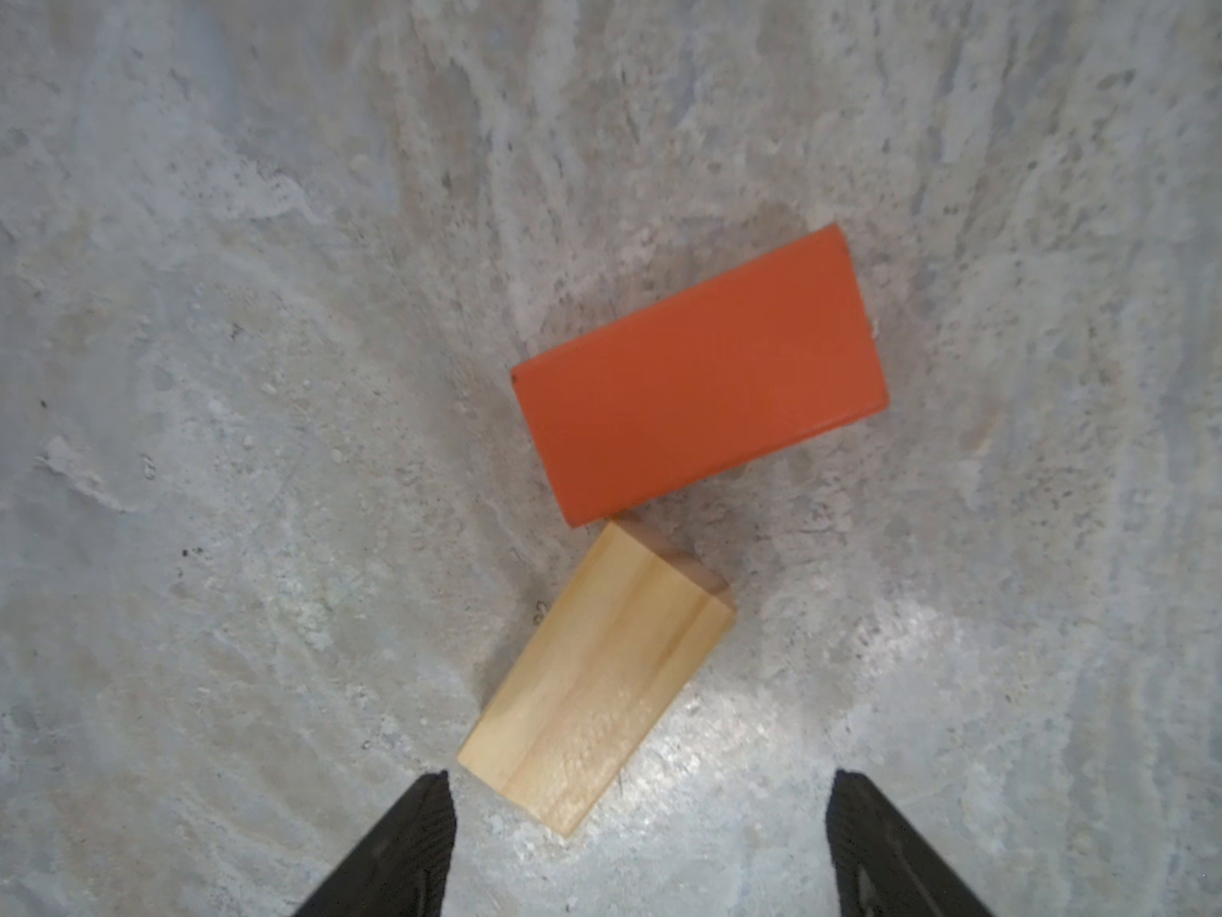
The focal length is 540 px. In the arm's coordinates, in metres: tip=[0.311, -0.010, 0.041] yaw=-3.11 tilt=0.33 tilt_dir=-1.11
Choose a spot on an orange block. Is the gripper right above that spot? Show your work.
Orange block: pixel (743, 364)
Spot straight below the gripper: (641, 750)
Error right in the picture: about 0.017 m
Error up in the picture: about 0.070 m
Picture right, in the arm's axes = (cos(yaw), sin(yaw)) = (cos(-3.11), sin(-3.11)) = (-1.000, -0.032)
Picture up, in the arm's axes = (-sin(yaw), cos(yaw)) = (0.032, -1.000)
Move = error right * picture right + error up * picture up = 0.017 * (-1.000, -0.032) + 0.070 * (0.032, -1.000) = (-0.015, -0.071) m
Target = tip + move = (0.311, -0.010) + (-0.015, -0.071) = (0.296, -0.081) m
Length of the move = sqrt((-0.015)^2 + (-0.071)^2) = 0.073 m
Lined up (within 0.02 m)? 0.073 >= 0.02, so no
